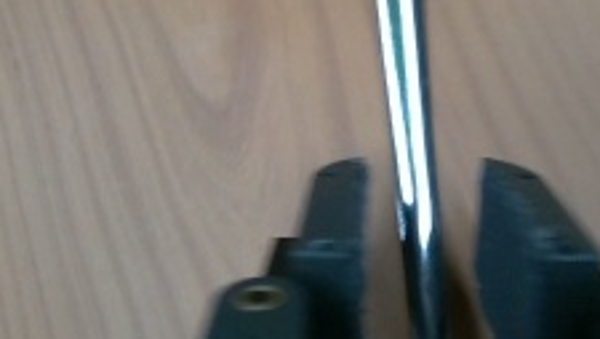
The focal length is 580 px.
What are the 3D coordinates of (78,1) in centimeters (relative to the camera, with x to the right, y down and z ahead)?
(-5.3, -4.1, 14.7)

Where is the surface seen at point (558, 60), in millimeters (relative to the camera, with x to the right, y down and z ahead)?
(57, -24, 122)

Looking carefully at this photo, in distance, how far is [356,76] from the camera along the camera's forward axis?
0.129 m

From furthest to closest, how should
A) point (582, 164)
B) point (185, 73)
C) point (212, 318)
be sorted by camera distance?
point (185, 73)
point (582, 164)
point (212, 318)

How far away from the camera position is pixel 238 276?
121 mm

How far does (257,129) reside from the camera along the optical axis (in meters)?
0.129

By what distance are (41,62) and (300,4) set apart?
6.2 cm

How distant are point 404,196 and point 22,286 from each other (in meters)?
0.083

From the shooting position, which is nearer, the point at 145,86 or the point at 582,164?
the point at 582,164

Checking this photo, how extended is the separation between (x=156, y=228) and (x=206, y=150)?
19 mm

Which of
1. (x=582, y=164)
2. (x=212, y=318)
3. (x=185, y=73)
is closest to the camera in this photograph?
(x=212, y=318)

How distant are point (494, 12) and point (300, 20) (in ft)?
0.147

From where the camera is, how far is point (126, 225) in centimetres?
12.8

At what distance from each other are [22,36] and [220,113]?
54 millimetres

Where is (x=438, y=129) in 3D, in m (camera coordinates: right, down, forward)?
(0.030, -0.009, 0.122)

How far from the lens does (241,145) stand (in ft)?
0.422

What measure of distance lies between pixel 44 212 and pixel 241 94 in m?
0.049

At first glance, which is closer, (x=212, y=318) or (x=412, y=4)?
(x=212, y=318)

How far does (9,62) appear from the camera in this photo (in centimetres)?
14.5

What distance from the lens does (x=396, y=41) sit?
0.127m

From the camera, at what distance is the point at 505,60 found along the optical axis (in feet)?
0.406

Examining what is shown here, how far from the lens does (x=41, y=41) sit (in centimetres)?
14.5

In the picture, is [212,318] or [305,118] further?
[305,118]
